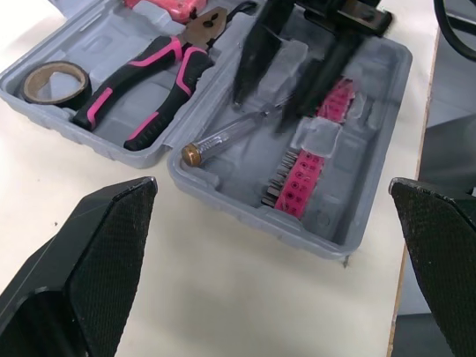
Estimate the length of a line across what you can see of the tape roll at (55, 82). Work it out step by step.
Actual size ≈ 4.4 cm
Edge pixels: (25, 78), (91, 88)
Apparent size = √((91 - 25)² + (88 - 78)²) = 67 px
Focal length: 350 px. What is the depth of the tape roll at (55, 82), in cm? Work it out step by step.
Distance from the camera = focal length × actual size / apparent size = 350 × 4.4 / 67 = 23.0 cm
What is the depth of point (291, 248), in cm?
20.0
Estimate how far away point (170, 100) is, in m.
0.232
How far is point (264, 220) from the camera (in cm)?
18.7
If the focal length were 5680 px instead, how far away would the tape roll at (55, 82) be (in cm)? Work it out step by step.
Distance from the camera = focal length × actual size / apparent size = 5680 × 4.4 / 67 = 373.0 cm
